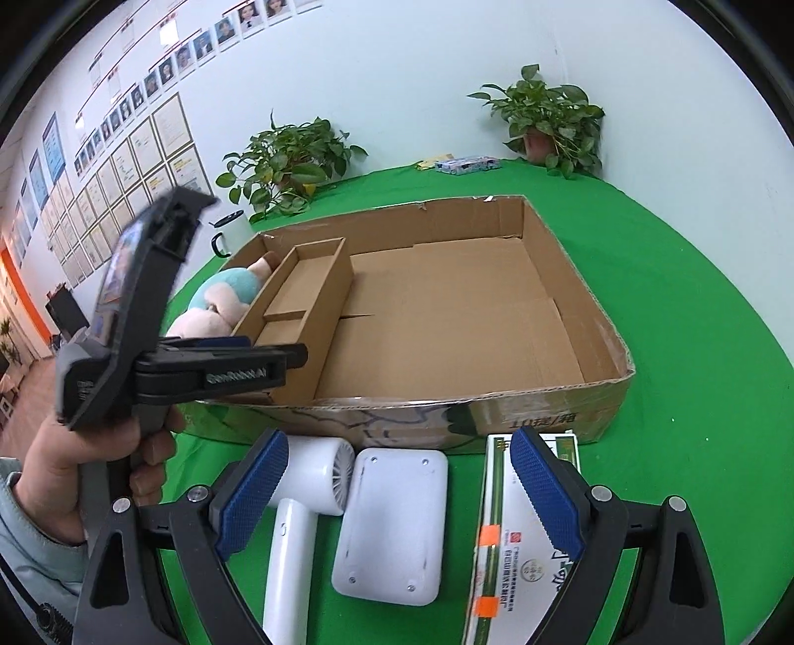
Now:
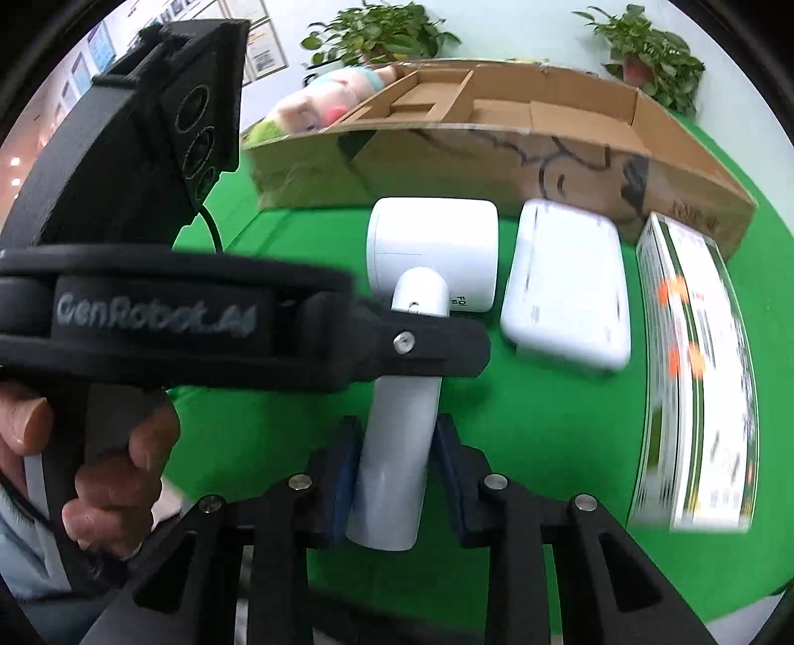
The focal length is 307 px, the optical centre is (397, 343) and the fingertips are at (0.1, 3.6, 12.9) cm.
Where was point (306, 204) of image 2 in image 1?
[207, 438]
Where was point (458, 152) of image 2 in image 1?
[293, 421]
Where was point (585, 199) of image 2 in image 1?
[416, 440]
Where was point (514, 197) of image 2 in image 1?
[357, 441]
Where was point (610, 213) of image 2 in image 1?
[444, 444]
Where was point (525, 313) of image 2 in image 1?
[344, 577]
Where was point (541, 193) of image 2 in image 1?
[374, 442]
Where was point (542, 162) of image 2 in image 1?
[363, 426]
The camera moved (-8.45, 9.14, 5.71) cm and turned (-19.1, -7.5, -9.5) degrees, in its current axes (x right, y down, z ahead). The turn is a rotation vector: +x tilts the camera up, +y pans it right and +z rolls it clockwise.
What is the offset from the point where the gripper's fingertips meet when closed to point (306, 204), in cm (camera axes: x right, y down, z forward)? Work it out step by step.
Match in image 1: (207, 438)
Lens distortion: too large to triangulate
Depth ≈ 23.3 cm
Right of the camera ≈ -7.7 cm
Down from the camera ≈ -11.8 cm
From the fingertips = (right, down, depth) − fingertips = (-7.7, -11.8, 23.3) − (0.1, 3.6, 12.9) = (-7.8, -15.4, 10.4) cm
Is that point where the fingertips would close? no
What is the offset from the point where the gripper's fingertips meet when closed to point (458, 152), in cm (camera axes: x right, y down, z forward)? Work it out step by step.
Match in image 1: (293, 421)
Lens distortion: too large to triangulate
Depth ≈ 15.7 cm
Right of the camera ≈ 3.7 cm
Down from the camera ≈ -11.6 cm
From the fingertips = (right, down, depth) − fingertips = (3.7, -11.6, 15.7) − (0.1, 3.6, 12.9) = (3.6, -15.2, 2.8) cm
Is that point where the fingertips would close? no
